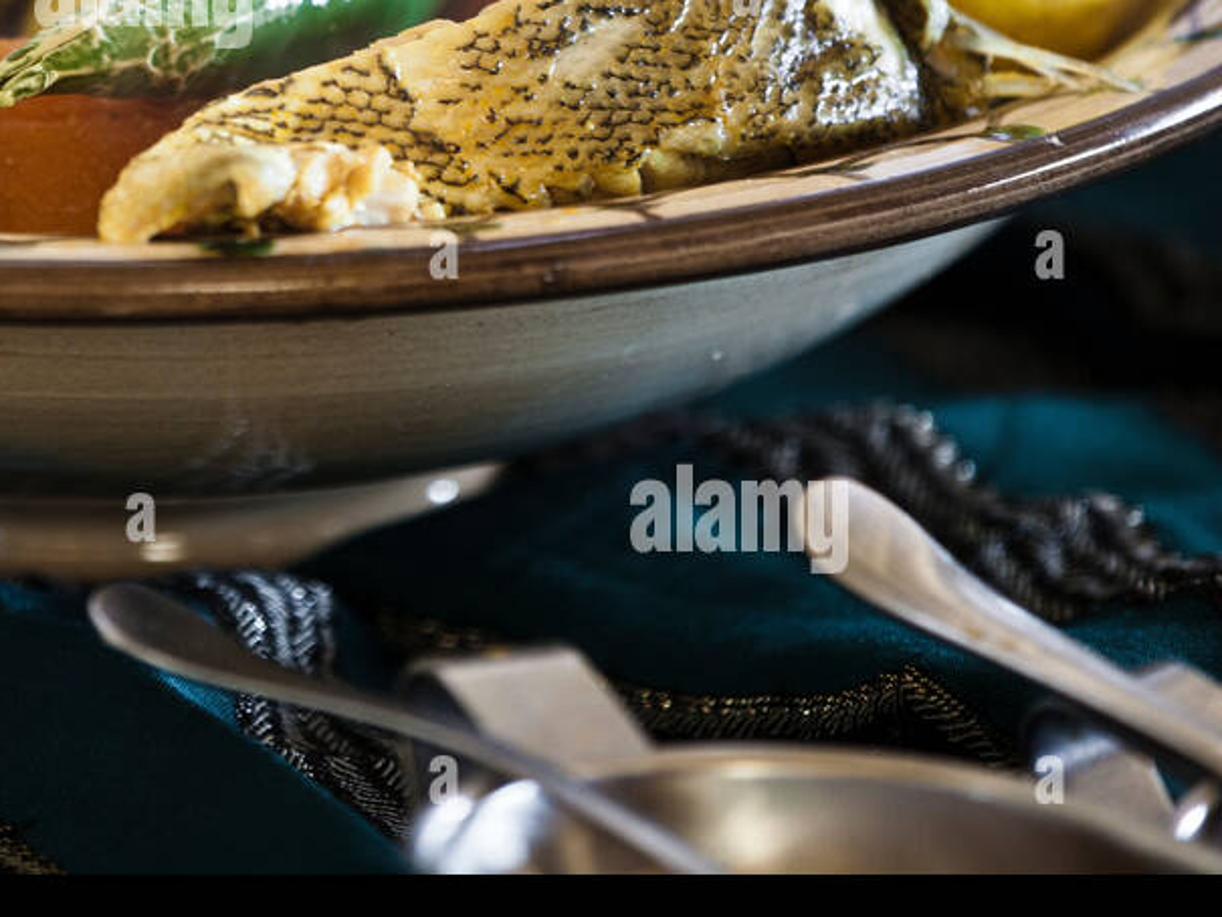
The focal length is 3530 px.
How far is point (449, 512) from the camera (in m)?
0.588
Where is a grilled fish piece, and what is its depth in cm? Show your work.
Location: (588, 99)
Edge pixels: (108, 194), (1107, 75)
Size in the image = √((1107 − 108)² + (194 − 75)²) = 1006 px
Real size ≈ 14.8 cm
Distance = focal length × real size ÷ size in the image = 3530 × 14.8 ÷ 1006 = 51.9 cm
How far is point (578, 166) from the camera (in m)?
0.513
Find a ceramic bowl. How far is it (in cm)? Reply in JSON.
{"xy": [73, 328], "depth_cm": 48.0}
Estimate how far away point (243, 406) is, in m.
0.505
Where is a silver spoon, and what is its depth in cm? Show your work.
Location: (263, 677)
Edge pixels: (89, 598), (720, 867)
Size in the image = √((720 − 89)² + (867 − 598)²) = 686 px
Real size ≈ 9.3 cm
Distance = focal length × real size ÷ size in the image = 3530 × 9.3 ÷ 686 = 47.9 cm
